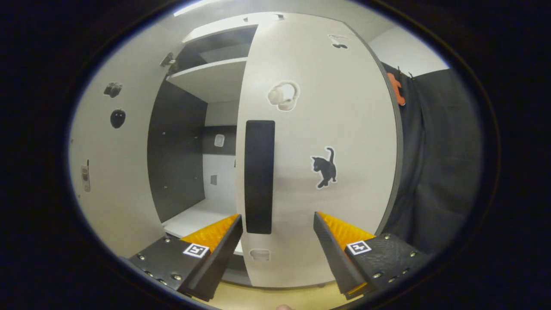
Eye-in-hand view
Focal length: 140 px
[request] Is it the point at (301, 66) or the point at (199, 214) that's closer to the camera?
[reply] the point at (301, 66)
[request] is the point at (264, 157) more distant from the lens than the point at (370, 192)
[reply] nope
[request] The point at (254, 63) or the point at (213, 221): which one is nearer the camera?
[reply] the point at (254, 63)
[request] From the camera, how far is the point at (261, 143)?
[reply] roughly 5.3 inches
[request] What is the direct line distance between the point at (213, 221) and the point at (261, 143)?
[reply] roughly 13.2 inches
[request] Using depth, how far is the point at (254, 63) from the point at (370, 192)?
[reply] roughly 11.2 inches
